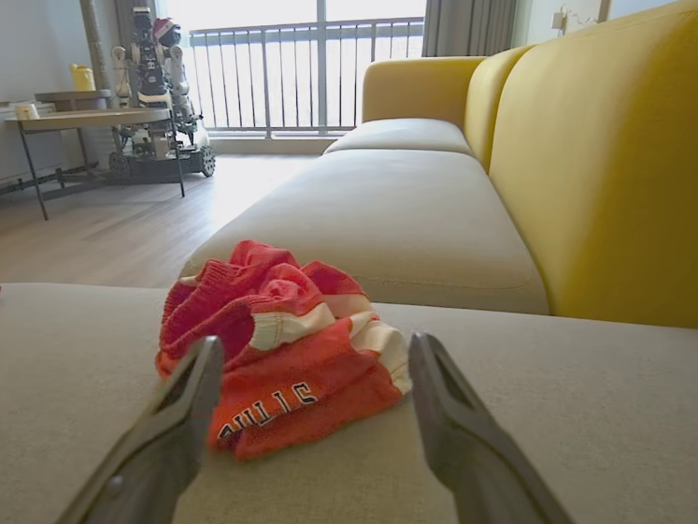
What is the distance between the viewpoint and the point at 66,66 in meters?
3.058

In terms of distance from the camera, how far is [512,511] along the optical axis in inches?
2.69

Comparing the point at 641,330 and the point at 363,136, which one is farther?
the point at 363,136

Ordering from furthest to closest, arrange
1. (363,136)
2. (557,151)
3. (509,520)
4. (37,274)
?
(363,136) > (37,274) > (557,151) > (509,520)

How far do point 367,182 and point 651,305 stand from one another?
0.693 metres

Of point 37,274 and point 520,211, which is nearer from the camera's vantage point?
point 520,211

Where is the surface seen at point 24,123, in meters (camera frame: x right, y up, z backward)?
(-1.493, 0.643, -2.017)

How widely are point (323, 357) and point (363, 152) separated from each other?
1359mm

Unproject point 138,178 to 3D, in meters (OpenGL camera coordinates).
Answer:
(-1.355, 0.540, -2.914)

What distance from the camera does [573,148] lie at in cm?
69.2

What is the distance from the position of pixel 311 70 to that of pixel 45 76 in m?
1.968

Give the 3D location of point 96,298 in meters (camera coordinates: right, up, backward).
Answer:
(-0.276, -0.040, -0.488)

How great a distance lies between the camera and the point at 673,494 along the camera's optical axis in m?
0.259

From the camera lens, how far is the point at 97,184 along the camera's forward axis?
2779 millimetres

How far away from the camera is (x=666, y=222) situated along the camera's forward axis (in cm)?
53.9

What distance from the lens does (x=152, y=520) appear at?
2.76 inches

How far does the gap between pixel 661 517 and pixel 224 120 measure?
4.321 metres

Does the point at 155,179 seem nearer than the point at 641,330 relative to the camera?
No

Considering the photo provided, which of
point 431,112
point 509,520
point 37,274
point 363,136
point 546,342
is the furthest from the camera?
point 431,112

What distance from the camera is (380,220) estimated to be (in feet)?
2.800

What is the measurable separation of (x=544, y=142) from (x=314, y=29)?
11.045 ft

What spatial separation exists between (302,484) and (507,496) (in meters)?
0.212

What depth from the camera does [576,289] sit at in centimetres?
63.3
